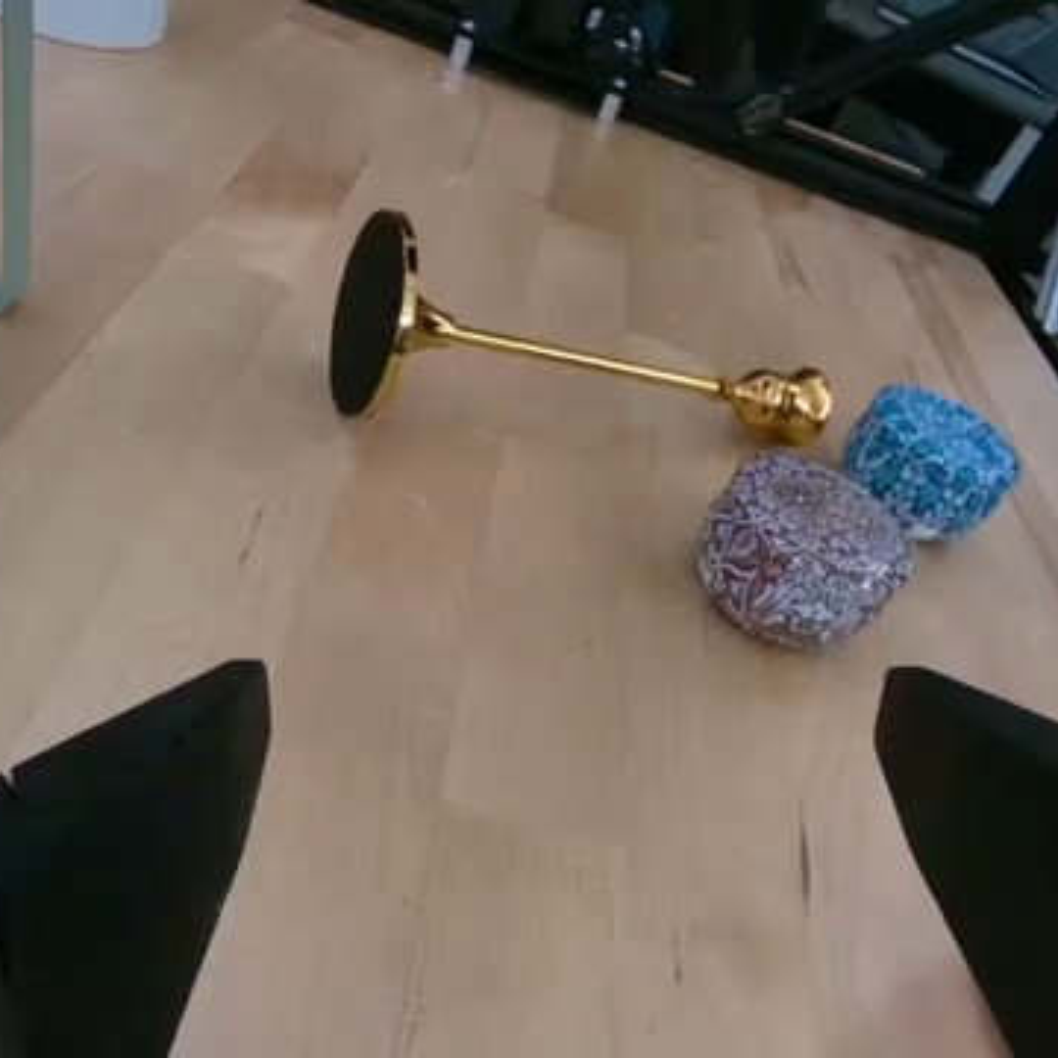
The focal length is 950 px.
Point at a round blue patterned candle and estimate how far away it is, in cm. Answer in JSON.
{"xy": [933, 459], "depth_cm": 36.6}
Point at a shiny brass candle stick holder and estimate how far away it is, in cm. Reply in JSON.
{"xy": [392, 324], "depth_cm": 29.6}
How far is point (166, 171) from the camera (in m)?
0.41
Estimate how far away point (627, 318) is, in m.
0.45
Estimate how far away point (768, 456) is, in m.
0.32
